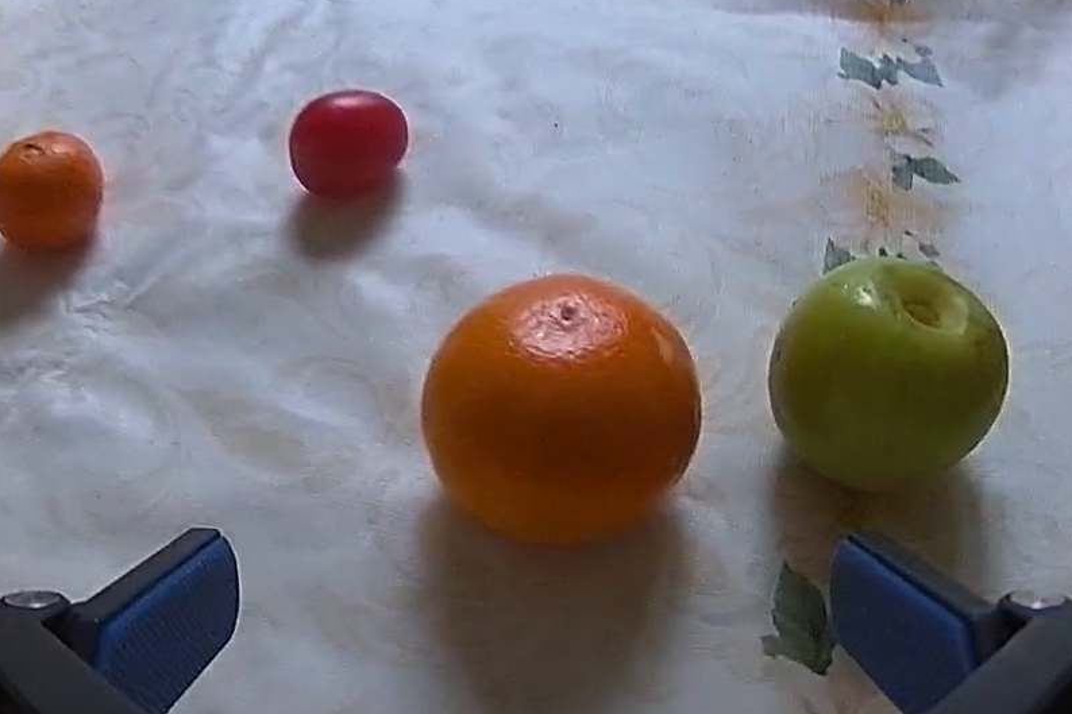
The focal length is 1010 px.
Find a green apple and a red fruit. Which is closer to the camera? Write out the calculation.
Green apple: at (889, 373), depth ≈ 19.0 cm
Red fruit: at (349, 141), depth ≈ 26.7 cm
Compare the depths: 19.0 < 26.7
Closer to the camera: green apple
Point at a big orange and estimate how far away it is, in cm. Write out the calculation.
Location: (560, 406)
Edges: (426, 450), (695, 370)
Apparent size = √((695 - 426)² + (450 - 370)²) = 281 px
Physical size ≈ 5.7 cm
Distance from the camera = focal length · physical size / apparent size = 1010 · 5.7 / 281 = 20.5 cm
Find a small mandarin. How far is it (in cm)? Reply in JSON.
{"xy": [45, 190], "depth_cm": 25.4}
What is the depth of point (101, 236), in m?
0.271
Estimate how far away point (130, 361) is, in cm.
24.3
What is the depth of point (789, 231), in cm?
26.6
